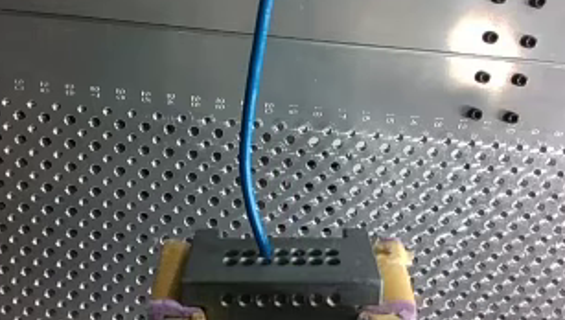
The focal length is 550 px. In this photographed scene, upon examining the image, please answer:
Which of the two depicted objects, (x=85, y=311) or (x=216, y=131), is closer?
(x=216, y=131)

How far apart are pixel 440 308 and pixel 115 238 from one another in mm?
300

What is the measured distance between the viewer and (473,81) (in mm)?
449

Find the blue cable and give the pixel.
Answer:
[247, 127]

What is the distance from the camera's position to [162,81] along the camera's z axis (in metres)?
0.444

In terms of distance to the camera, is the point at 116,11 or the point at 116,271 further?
the point at 116,271

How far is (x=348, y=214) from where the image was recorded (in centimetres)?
47.8

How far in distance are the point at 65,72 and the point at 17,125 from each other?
61 millimetres

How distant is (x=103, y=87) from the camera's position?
44.4 cm

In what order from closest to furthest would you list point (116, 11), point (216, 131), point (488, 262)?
point (116, 11), point (216, 131), point (488, 262)

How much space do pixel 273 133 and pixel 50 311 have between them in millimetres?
262

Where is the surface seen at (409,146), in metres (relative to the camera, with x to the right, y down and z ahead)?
(0.106, -0.011, 0.465)

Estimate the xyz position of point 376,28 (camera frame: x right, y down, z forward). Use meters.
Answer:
(0.073, -0.102, 0.436)

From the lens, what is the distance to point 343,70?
0.444m

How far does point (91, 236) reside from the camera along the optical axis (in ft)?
1.570

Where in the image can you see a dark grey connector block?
(280,289)

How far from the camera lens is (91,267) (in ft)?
1.594

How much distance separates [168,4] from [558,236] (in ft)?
1.256

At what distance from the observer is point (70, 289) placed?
49.1 centimetres
